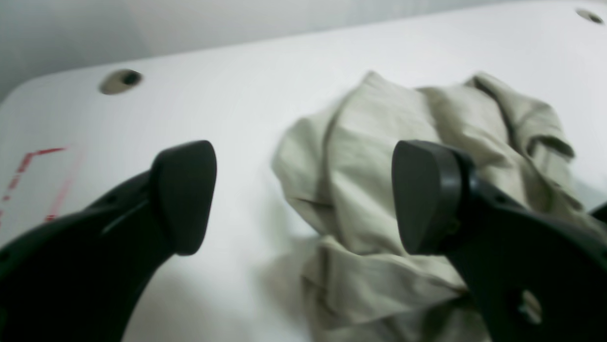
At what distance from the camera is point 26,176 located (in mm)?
339

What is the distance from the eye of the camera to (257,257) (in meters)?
0.235

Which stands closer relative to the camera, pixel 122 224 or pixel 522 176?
pixel 122 224

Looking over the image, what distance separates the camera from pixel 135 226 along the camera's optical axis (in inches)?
2.71

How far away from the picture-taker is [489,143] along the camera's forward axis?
0.237 m

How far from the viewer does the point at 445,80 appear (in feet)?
1.209

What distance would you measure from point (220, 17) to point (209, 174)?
1.777 feet

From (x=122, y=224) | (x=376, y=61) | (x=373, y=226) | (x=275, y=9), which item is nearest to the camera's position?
(x=122, y=224)

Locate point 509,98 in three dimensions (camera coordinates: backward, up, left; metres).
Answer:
(-0.278, 0.078, -0.221)

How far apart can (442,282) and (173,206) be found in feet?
0.490

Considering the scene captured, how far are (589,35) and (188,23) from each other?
694 mm

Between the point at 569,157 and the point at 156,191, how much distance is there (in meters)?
0.323

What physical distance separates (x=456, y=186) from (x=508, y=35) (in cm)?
51.8

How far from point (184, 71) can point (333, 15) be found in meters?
0.316

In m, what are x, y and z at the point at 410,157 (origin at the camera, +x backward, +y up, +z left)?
(-0.087, 0.004, -0.035)

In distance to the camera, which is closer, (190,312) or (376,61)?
(190,312)

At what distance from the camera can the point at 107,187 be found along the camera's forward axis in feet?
1.023

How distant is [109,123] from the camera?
39.8 centimetres

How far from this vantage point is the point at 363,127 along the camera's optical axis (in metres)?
0.241

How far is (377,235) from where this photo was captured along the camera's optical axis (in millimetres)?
179

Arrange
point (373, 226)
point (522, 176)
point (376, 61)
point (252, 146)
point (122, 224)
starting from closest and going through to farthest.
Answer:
point (122, 224), point (373, 226), point (522, 176), point (252, 146), point (376, 61)

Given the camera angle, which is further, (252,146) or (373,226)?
(252,146)

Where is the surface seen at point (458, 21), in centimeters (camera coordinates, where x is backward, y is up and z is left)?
(-47.5, 27.1, -28.1)
